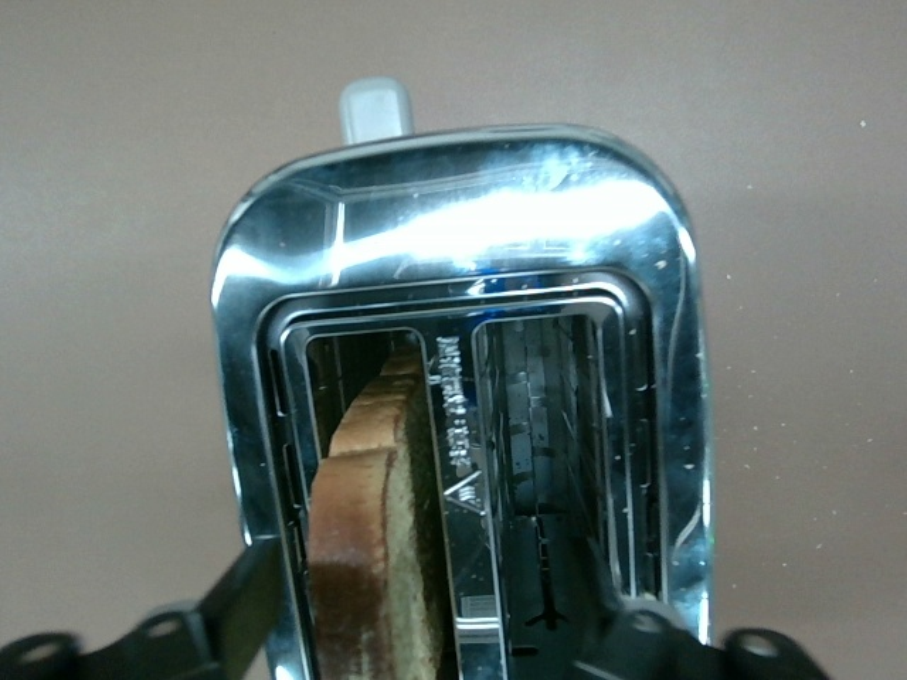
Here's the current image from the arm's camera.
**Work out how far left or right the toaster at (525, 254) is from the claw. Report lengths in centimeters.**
2.9 to the right

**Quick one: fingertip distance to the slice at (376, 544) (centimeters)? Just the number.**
3.8

